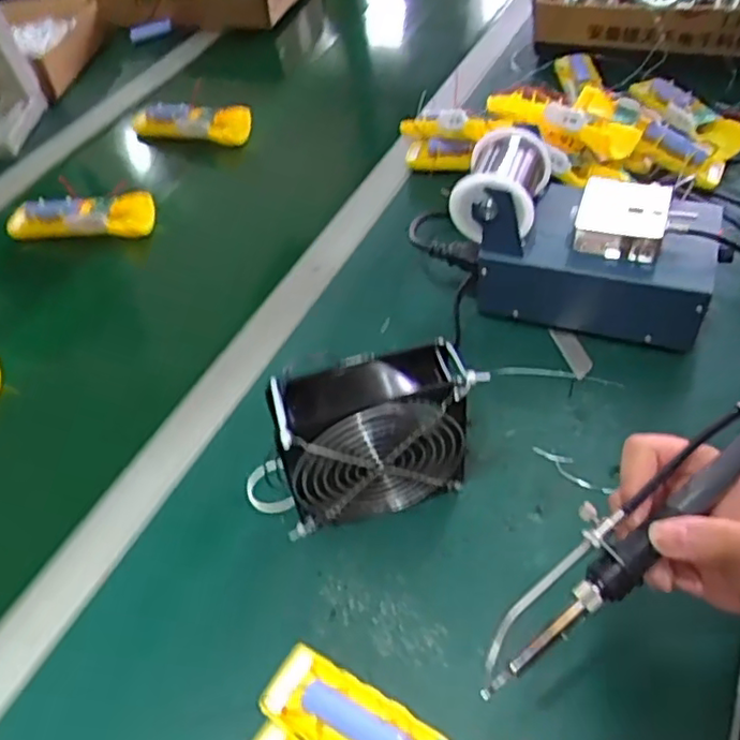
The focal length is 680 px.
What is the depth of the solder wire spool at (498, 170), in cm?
55.0
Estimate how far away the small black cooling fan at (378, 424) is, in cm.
45.6
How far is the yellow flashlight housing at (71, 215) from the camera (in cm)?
76.5
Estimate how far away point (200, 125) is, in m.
0.858
